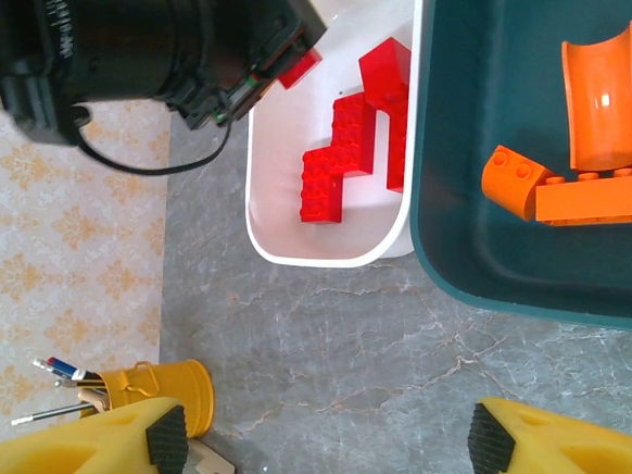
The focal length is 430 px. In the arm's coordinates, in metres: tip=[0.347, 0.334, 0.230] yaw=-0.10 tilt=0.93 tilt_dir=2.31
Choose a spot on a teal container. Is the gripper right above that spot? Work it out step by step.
Teal container: at (463, 262)
Going straight down, the gripper lands at: (584, 347)
Gap right in the picture ≈ -0.055 m
Gap up in the picture ≈ 0.051 m
Picture right, in the arm's axes = (cos(yaw), sin(yaw)) = (cos(-0.10), sin(-0.10)) = (0.995, -0.100)
Picture up, in the arm's axes = (-sin(yaw), cos(yaw)) = (0.100, 0.995)
Move = gap right × picture right + gap up × picture up = -0.055 × (0.995, -0.100) + 0.051 × (0.100, 0.995) = (-0.050, 0.056) m
Target = tip + move = (0.347, 0.334) + (-0.050, 0.056) = (0.297, 0.390) m
Length of the move = √((-0.050)² + 0.056²) = 0.075 m
Lined up (within 0.02 m)? 0.075 ≥ 0.02, so no
